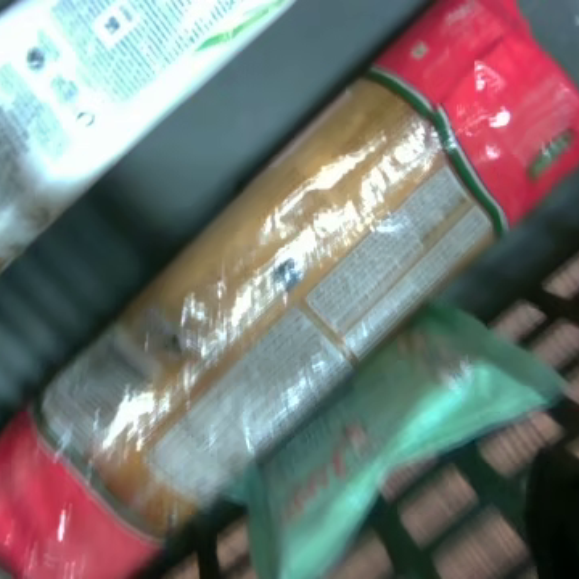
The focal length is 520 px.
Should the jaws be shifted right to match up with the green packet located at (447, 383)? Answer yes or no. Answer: Yes
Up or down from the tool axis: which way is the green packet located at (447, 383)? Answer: down
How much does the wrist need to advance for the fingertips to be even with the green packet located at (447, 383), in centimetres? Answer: 7.1
